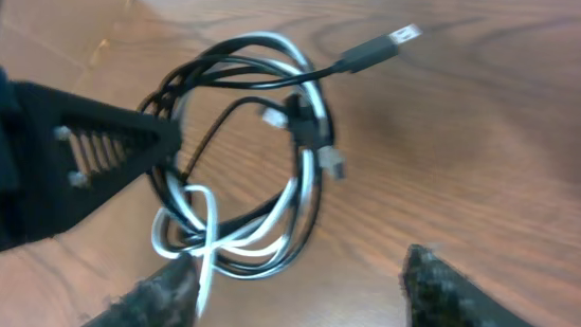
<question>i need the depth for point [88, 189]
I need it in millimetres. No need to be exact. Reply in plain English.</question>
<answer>Close to 155mm.</answer>
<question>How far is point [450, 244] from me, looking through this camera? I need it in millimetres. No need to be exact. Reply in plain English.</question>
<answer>That's 299mm.</answer>
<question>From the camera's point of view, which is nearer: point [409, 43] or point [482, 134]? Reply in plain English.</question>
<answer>Point [482, 134] is closer to the camera.</answer>
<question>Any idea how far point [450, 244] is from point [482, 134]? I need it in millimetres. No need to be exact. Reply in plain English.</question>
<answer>My estimate is 107mm.</answer>
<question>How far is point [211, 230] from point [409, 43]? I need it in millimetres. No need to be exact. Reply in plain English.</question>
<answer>It's about 318mm.</answer>
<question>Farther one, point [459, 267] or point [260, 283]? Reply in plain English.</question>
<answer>It's point [260, 283].</answer>
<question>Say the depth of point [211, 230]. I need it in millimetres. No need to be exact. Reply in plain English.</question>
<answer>Roughly 200mm from the viewpoint.</answer>
